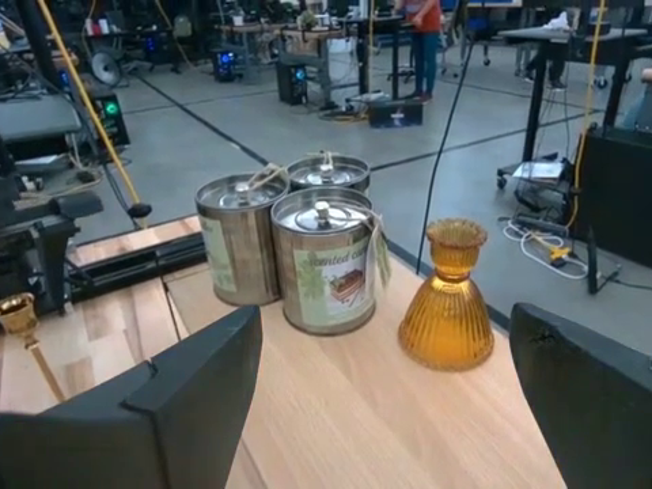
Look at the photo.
Measure the straight-line distance from pixel (518, 242) to pixel (401, 218). Answer in cm. Leave out the unit. 70
Is pixel (220, 133) nearer to the point the photo was taken from than pixel (393, 192)? True or false? false
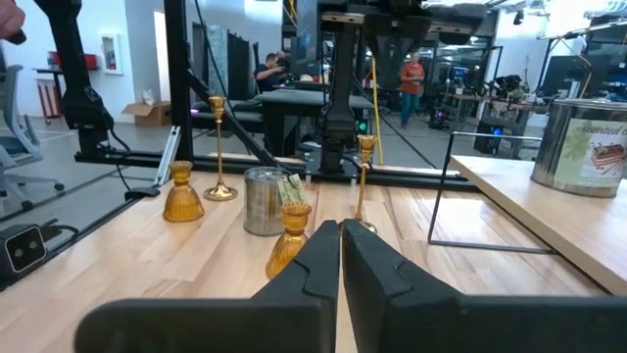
Measure the straight-line distance from pixel (583, 37) to pixel (69, 285). Answer in cm. Leave out the unit. 577
Is pixel (546, 26) nearer to the point the photo was taken from than pixel (91, 92)? True or false? false
